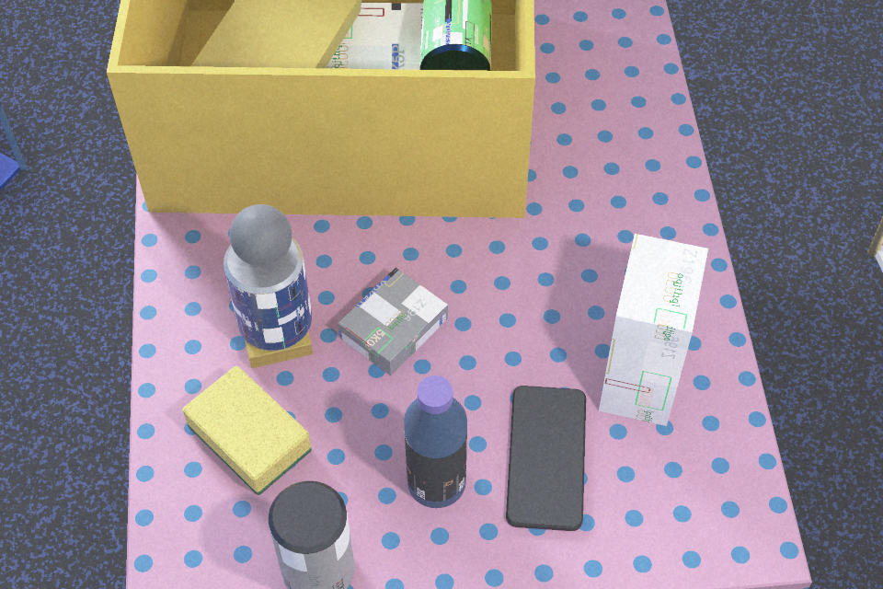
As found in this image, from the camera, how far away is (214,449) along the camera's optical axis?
134.4cm

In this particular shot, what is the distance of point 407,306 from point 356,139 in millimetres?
172

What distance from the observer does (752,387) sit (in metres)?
1.391

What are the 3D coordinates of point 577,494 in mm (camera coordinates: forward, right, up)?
(1321, 126, -186)

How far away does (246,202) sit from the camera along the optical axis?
1491 millimetres

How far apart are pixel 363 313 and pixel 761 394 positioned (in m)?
0.397

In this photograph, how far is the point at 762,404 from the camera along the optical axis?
4.530 ft

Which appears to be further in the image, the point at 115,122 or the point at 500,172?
the point at 115,122

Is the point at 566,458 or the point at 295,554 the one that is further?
the point at 566,458

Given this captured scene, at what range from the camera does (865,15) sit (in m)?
2.890

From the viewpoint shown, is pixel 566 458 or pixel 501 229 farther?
pixel 501 229

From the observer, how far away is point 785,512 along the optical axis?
1.319 metres

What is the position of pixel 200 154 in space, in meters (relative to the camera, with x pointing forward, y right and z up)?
(1.426, -0.242, 0.141)

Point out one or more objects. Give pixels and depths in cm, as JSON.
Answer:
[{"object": "phone", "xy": [546, 458], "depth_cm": 134.1}]

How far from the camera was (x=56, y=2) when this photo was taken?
2.922 metres

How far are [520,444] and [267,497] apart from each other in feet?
0.798

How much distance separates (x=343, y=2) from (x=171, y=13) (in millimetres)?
196

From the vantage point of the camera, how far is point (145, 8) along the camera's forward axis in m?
1.445
